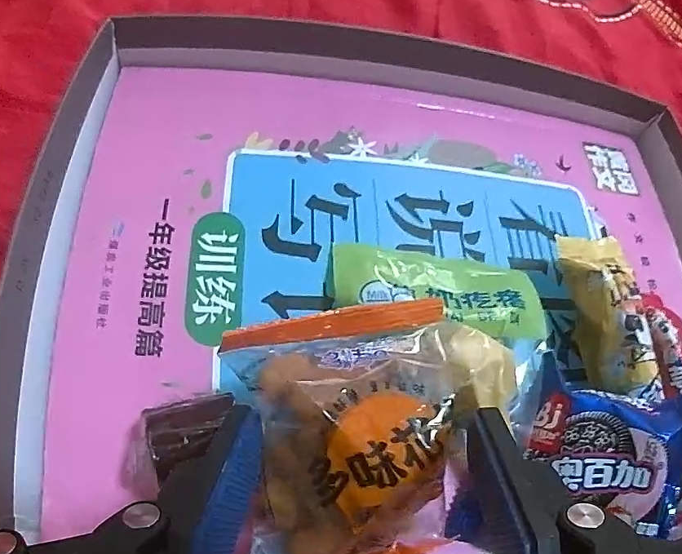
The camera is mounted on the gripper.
| more distant: point (x=86, y=237) or point (x=300, y=67) | point (x=300, y=67) |
| closer to viewer point (x=540, y=344) vs point (x=653, y=138) | point (x=540, y=344) |
| point (x=480, y=321) z distance from camera | 161 millimetres |
